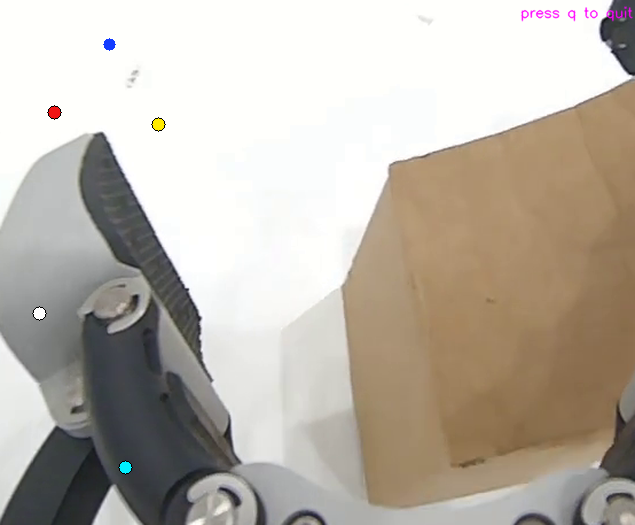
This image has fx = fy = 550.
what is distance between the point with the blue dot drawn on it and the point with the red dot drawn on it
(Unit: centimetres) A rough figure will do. 4 centimetres
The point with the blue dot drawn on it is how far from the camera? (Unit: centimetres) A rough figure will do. 25 centimetres
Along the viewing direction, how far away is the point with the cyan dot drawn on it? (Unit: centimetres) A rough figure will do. 7 centimetres
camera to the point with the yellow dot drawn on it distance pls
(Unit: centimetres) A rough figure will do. 24 centimetres
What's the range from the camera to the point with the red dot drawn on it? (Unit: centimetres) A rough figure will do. 24 centimetres
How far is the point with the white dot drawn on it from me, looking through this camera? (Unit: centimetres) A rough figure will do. 9 centimetres
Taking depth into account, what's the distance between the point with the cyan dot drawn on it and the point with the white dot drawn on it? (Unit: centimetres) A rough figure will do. 3 centimetres
